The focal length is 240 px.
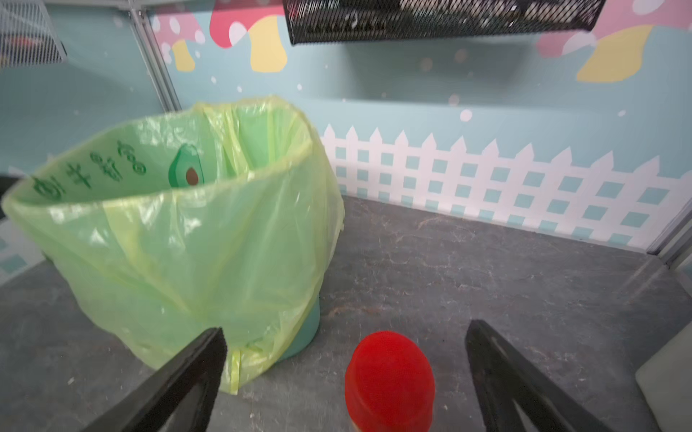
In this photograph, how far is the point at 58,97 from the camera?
20.67 inches

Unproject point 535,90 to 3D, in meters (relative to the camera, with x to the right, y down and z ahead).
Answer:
(0.351, -0.200, 0.434)

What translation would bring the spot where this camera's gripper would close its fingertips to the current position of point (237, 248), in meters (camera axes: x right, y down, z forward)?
(-0.077, -0.023, 0.085)

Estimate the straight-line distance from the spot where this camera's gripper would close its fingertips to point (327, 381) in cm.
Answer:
25.9

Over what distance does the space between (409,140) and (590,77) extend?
0.306 metres

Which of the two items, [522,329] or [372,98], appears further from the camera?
[372,98]

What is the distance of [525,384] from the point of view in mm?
66

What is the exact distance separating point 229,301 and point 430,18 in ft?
1.241

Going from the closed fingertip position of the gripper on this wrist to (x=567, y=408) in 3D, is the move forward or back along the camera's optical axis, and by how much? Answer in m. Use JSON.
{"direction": "back", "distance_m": 0.038}

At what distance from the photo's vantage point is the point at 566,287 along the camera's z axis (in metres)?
0.397

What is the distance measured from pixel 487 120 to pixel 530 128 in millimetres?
76

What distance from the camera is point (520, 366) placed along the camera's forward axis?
2.75 inches

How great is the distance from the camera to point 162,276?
0.550 feet

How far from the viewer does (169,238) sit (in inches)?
6.09

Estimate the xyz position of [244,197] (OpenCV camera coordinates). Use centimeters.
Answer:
(-6.6, -0.7, 16.6)

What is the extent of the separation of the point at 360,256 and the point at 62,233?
0.388 m

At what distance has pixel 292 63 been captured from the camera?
564 mm

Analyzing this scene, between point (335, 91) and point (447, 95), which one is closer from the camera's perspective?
point (447, 95)

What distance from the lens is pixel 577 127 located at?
43.4cm

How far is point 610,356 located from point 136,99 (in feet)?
3.540

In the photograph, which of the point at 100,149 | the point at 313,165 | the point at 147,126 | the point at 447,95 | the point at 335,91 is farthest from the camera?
the point at 335,91

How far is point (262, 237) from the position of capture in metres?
0.187

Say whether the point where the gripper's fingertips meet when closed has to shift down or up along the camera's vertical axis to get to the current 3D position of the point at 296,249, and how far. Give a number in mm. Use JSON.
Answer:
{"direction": "up", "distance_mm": 19}

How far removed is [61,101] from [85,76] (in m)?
0.075

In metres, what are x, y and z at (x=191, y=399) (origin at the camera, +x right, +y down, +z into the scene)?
(-0.051, 0.061, 0.082)

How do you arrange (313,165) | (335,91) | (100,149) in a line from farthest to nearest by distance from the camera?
(335,91) → (100,149) → (313,165)
